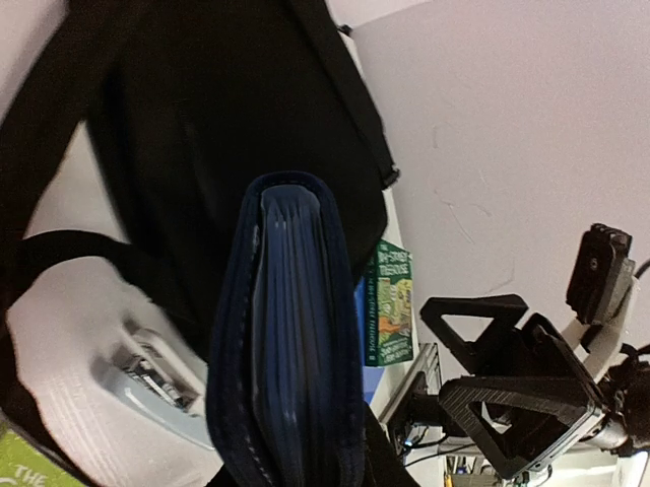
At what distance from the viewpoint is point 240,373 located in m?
0.060

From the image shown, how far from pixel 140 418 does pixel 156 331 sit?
2.59 inches

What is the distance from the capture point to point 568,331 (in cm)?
18.8

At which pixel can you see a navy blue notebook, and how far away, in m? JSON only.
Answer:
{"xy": [289, 335], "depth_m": 0.064}

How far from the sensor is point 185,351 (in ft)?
0.792

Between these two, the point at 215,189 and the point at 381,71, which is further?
the point at 381,71

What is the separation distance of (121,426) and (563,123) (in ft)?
2.552

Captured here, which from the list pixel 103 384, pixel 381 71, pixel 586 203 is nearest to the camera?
pixel 103 384

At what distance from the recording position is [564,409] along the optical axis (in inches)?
5.07

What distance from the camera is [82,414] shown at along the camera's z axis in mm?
163

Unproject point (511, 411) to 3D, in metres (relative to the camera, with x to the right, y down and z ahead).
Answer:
(0.116, 0.103, 0.165)

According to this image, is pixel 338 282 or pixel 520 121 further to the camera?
pixel 520 121

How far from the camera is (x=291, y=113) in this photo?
11.46 inches

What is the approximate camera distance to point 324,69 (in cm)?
32.7

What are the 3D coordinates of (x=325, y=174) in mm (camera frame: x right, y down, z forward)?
(9, -60, 324)

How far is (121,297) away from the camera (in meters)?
0.207

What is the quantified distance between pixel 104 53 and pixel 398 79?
64.7cm

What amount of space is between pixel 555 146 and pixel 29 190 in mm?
749
